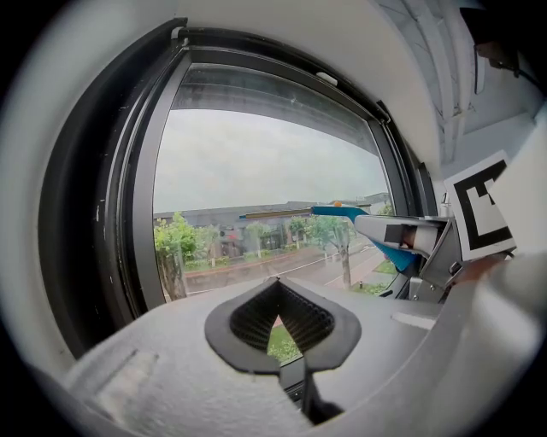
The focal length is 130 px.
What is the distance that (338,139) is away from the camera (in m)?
0.373

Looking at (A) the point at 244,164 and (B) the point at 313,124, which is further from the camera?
(B) the point at 313,124

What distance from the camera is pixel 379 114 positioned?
382mm

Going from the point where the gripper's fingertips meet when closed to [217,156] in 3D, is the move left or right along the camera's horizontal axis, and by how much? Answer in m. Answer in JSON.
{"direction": "left", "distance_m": 0.118}

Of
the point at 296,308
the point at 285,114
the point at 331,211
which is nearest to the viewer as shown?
the point at 296,308

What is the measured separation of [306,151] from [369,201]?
30.3 cm

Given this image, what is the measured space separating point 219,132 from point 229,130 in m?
0.023

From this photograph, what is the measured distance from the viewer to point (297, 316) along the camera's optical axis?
0.255 feet

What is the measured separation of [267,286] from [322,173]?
318 mm

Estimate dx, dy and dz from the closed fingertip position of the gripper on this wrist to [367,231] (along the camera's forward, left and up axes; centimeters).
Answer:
(2.3, -10.1, 3.5)

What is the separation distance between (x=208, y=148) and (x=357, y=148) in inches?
19.85

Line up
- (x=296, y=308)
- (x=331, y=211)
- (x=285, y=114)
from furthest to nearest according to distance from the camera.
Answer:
(x=285, y=114), (x=331, y=211), (x=296, y=308)

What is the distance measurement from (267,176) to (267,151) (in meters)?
0.060

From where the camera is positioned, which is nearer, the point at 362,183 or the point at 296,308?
the point at 296,308

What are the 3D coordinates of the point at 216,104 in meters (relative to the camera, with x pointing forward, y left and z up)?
(0.223, 0.133, 0.253)

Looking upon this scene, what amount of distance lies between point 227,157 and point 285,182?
0.129 m

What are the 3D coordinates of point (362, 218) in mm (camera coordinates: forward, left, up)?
(143, -109, -3)

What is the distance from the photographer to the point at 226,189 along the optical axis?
22.7 centimetres

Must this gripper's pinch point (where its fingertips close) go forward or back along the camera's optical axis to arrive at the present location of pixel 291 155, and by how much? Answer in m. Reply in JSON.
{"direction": "forward", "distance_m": 0.180}

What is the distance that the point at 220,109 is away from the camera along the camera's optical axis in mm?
226

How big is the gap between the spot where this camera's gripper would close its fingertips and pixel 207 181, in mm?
202

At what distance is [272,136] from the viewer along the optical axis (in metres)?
0.274

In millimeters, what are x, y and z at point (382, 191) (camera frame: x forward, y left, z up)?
(455, -455, 104)

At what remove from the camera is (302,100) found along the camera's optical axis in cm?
32.3

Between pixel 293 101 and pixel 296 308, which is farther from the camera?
pixel 293 101

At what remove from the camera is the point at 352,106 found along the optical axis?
0.402m

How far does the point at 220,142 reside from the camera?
0.737ft
